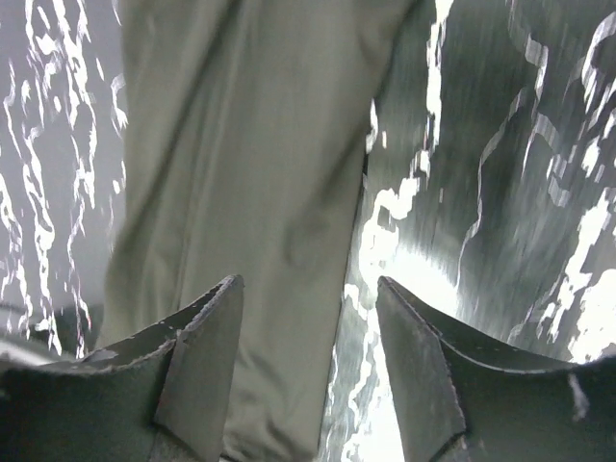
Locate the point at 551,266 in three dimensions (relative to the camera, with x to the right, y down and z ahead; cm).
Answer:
(14.2, 1.8, 22.2)

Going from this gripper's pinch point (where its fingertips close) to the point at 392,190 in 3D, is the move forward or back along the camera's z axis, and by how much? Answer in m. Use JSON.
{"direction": "forward", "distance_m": 0.095}

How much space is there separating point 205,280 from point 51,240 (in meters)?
0.180

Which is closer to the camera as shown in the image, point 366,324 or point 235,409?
point 366,324

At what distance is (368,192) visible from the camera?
0.819 ft

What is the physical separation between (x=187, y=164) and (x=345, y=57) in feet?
0.467

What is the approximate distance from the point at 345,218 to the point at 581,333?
0.525 ft

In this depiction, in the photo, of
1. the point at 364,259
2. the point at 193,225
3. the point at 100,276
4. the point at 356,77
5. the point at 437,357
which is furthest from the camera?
the point at 100,276

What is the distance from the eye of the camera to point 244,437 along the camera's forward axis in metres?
0.334

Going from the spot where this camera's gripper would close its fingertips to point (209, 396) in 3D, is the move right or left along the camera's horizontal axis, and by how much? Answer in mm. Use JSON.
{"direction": "left", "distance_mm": 26}

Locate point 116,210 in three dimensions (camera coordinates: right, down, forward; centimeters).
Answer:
(-17.1, -2.2, 32.9)

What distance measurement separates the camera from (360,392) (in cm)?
28.5

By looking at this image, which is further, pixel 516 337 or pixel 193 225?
pixel 193 225

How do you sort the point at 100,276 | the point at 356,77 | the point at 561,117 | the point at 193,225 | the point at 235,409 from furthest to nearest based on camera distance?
1. the point at 100,276
2. the point at 235,409
3. the point at 193,225
4. the point at 356,77
5. the point at 561,117

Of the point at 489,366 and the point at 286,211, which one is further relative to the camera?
the point at 286,211

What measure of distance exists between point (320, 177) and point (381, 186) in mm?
42

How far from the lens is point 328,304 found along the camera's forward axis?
0.912ft

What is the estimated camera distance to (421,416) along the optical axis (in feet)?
0.292

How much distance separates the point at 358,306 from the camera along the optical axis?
0.887 ft

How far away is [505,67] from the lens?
208mm

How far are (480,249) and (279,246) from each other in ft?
0.451

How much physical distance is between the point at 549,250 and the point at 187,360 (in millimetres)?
217

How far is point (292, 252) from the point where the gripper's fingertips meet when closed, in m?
0.130

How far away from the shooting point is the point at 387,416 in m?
0.283

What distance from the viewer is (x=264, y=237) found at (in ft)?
0.932

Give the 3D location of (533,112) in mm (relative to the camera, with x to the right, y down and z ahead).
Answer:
(124, -69, 208)

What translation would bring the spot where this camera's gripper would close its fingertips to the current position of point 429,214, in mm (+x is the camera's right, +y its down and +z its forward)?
(77, -33, 90)
